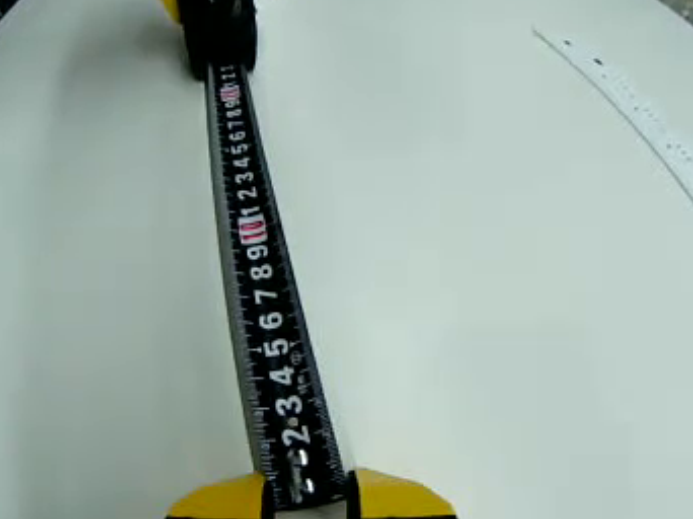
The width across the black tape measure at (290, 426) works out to 1 in.
